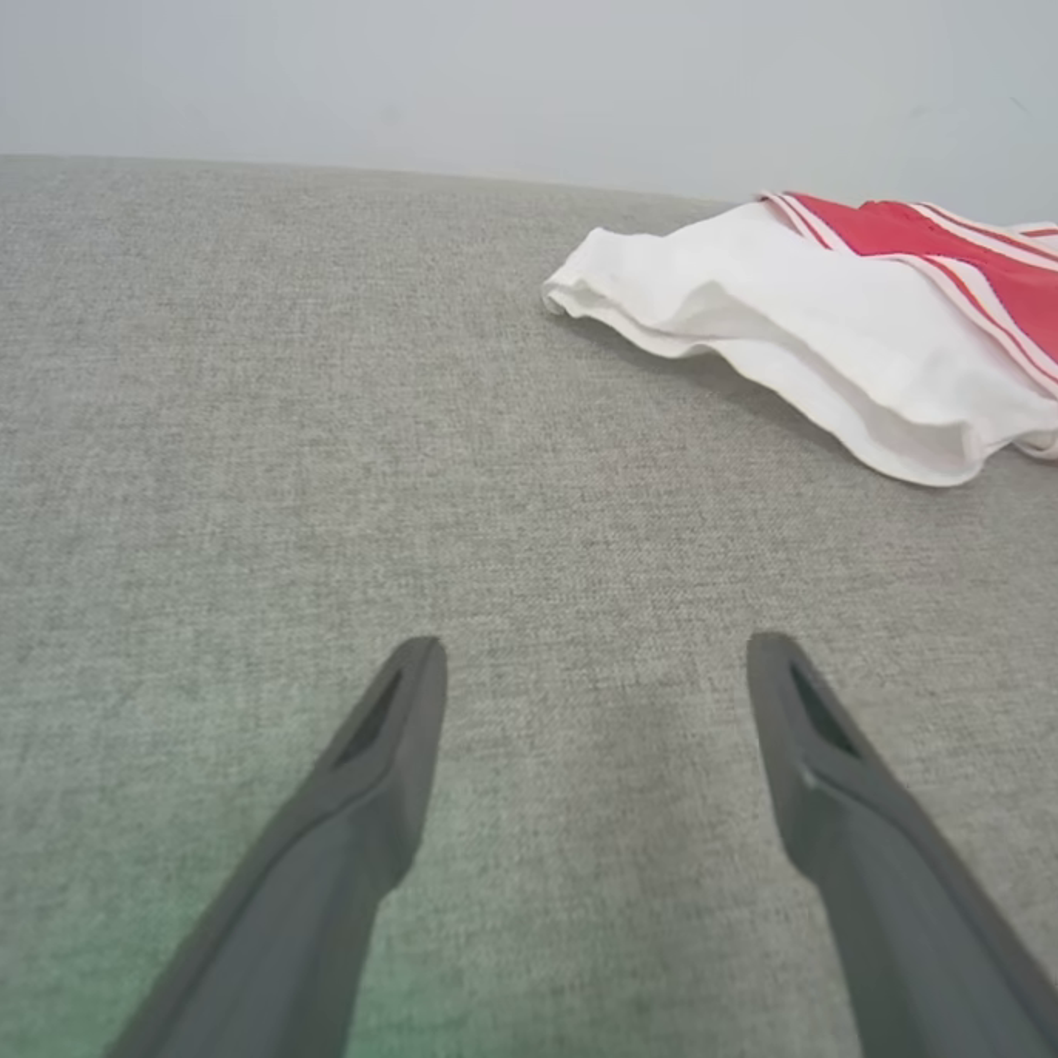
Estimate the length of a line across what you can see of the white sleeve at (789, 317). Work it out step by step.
Physical span ≈ 12.3 cm
Edge pixels: (622, 235), (1039, 440)
Span in pixels = √((1039 − 622)² + (440 − 235)²) = 465 px
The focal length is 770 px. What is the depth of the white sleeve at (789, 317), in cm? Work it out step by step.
Distance from the camera = focal length × physical span ÷ span in pixels = 770 × 12.3 ÷ 465 = 20.4 cm
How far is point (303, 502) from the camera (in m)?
0.15
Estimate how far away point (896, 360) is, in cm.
19.0
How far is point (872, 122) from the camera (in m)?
0.50
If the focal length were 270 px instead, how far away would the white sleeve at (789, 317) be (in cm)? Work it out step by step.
Distance from the camera = focal length × physical span ÷ span in pixels = 270 × 12.3 ÷ 465 = 7.1 cm
